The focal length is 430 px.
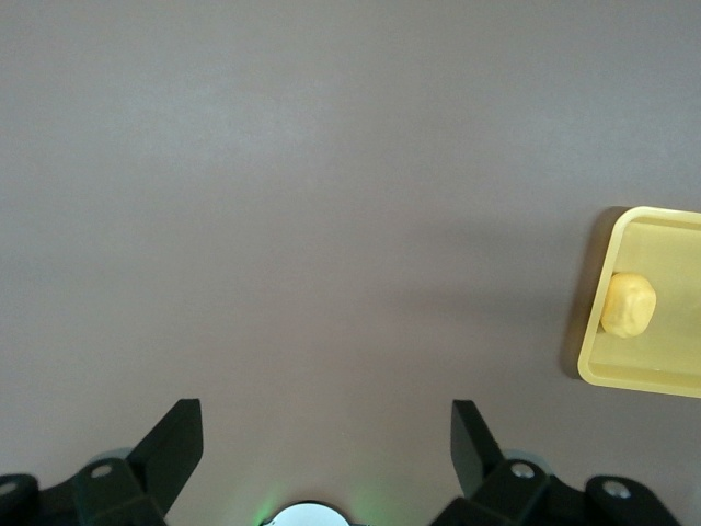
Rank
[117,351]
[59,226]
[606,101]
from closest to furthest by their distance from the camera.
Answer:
[606,101] → [59,226] → [117,351]

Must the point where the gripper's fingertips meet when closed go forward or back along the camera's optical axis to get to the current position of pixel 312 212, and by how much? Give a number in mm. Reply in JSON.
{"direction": "forward", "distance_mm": 434}

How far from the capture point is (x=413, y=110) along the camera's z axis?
0.563 meters

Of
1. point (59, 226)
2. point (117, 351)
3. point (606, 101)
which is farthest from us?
point (117, 351)

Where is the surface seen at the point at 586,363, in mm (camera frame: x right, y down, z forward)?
(342, 140, 619)

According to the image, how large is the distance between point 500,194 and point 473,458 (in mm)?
517

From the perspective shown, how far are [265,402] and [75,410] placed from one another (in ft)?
1.038

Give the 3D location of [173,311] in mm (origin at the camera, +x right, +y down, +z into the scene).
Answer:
(-273, 67, 640)

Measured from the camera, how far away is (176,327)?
0.646 m

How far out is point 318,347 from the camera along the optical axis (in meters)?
0.645

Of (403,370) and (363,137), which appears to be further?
(403,370)

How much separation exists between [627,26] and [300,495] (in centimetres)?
83.1

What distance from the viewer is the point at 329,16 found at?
541 mm

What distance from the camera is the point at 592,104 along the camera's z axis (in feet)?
1.818

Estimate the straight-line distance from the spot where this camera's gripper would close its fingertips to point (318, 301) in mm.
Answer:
466

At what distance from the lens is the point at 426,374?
649 millimetres

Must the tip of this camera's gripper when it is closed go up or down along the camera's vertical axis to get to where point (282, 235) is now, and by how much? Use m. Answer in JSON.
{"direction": "up", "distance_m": 0.109}

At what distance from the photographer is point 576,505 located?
9.9 centimetres

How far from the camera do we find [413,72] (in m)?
0.553

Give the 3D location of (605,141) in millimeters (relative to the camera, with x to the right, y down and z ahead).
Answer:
(337, -169, 564)

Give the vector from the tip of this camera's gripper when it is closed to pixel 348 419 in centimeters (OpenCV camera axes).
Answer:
(0.2, 17.8, 50.7)

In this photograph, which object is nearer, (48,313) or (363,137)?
(363,137)

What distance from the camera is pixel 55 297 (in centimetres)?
64.2

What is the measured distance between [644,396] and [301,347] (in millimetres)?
531

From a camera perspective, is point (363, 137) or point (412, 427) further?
point (412, 427)

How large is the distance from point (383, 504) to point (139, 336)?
1.581ft

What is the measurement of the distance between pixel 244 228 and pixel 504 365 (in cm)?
43.7
